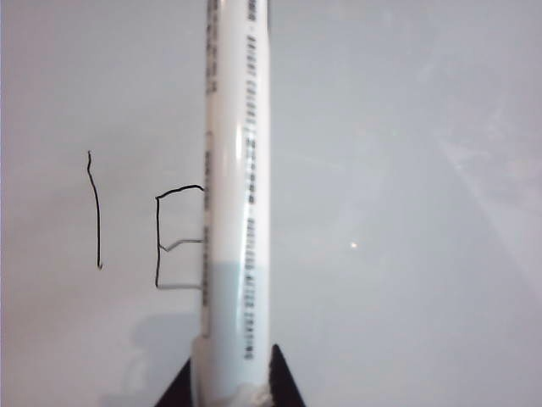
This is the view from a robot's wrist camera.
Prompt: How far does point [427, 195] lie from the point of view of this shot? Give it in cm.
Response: About 28.8cm.

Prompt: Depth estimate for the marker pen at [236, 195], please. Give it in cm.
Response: About 8.3cm.

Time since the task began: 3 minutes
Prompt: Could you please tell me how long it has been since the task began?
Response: 3 minutes.

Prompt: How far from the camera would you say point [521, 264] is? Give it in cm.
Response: About 29.8cm.

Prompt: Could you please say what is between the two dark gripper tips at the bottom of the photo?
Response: The lower end of a white pen-like object is between the dark gripper tips.

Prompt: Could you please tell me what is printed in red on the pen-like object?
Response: The printing on the pen-like object is dark, not red.

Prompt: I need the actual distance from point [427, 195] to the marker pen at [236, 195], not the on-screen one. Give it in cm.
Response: About 23.8cm.

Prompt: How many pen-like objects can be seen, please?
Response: Just one.

